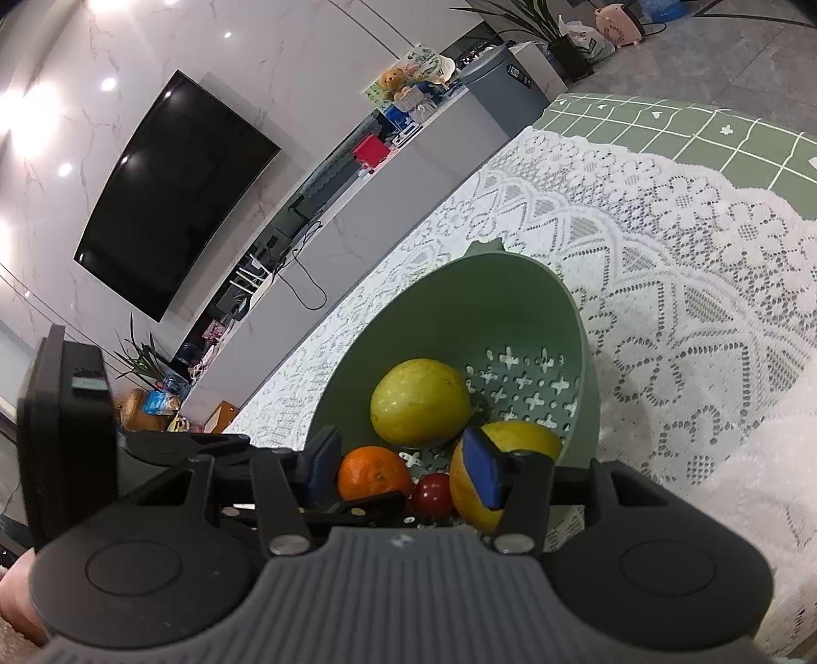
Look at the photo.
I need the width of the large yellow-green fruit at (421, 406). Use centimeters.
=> 7 cm
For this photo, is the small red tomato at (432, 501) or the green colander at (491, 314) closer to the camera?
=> the small red tomato
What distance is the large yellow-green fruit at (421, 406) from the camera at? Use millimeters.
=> 243 mm
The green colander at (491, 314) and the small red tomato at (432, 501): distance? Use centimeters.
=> 13 cm
